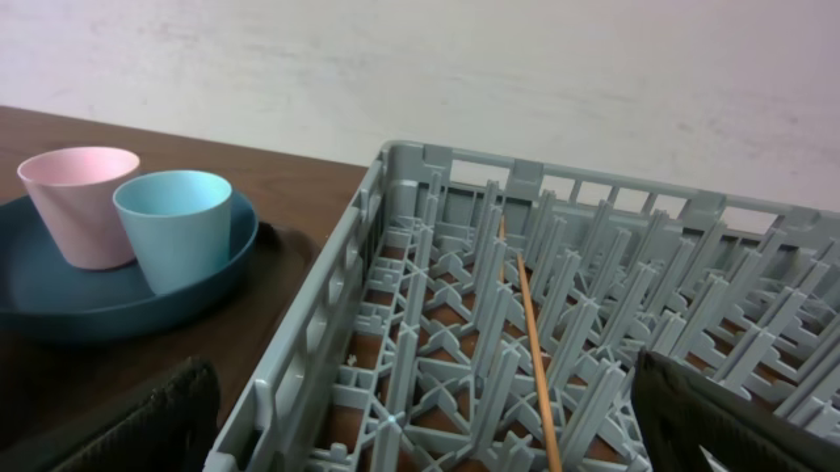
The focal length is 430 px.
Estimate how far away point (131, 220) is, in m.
0.279
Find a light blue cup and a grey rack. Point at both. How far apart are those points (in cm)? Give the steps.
Light blue cup: at (173, 202), depth ≈ 33.6 cm
Grey rack: at (713, 294), depth ≈ 31.4 cm
Difference in the image plane ≈ 41.9 cm
Depth difference = 33.6 - 31.4 = 2.2 cm
Distance = √(difference in the image plane² + depth difference²) = √(41.9² + 2.2²) = 42.0 cm
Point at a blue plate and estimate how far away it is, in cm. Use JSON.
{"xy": [42, 282], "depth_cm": 32.5}
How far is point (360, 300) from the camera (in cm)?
34.0
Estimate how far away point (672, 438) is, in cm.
8.2
